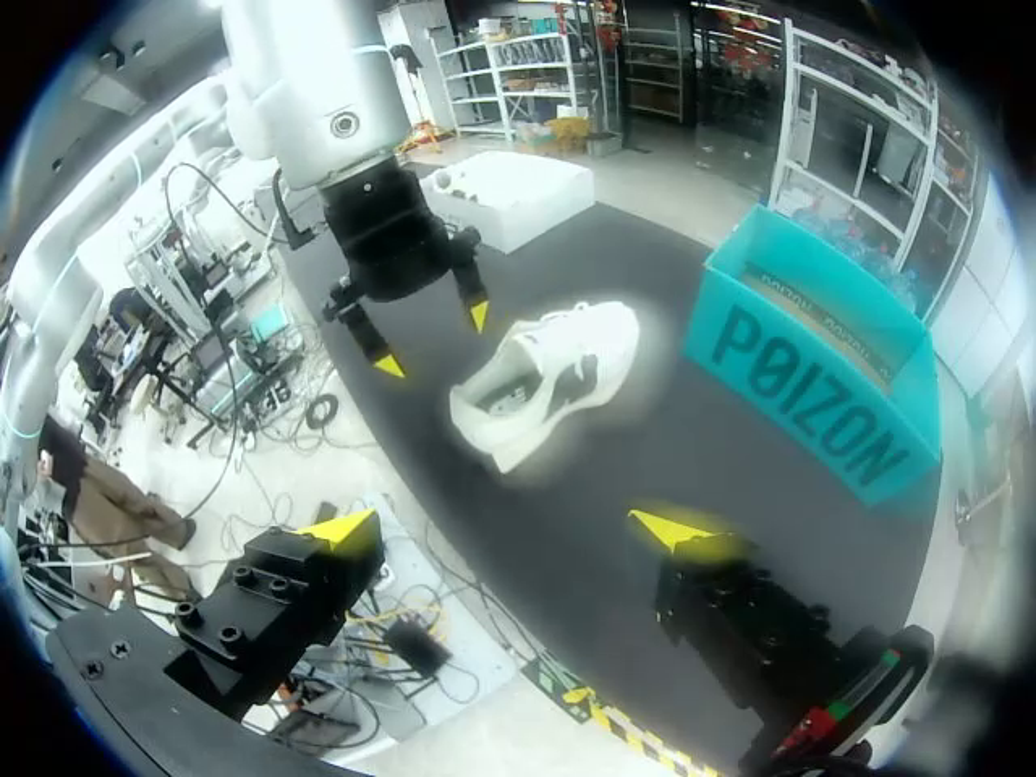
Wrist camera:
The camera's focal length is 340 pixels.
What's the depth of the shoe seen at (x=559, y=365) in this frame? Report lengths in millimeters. It's 357 millimeters away.
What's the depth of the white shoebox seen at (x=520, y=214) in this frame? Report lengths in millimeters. It's 603 millimeters away.
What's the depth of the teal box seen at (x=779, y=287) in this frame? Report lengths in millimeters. It's 464 millimeters away.
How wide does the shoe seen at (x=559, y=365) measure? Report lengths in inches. Looks like 4.7 inches.
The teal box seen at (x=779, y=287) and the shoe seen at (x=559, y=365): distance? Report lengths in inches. roughly 19.5 inches
